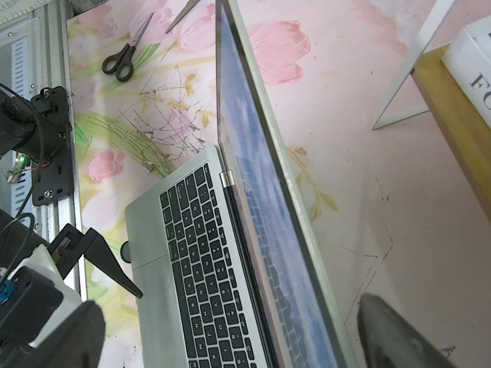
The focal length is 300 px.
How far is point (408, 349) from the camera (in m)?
0.070
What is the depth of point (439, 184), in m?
0.379
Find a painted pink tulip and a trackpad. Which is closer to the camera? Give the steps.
Painted pink tulip: at (278, 40), depth ~ 49.5 cm
Trackpad: at (164, 353), depth ~ 33.3 cm
Depths: 33.3 < 49.5
Answer: trackpad
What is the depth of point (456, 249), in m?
0.355
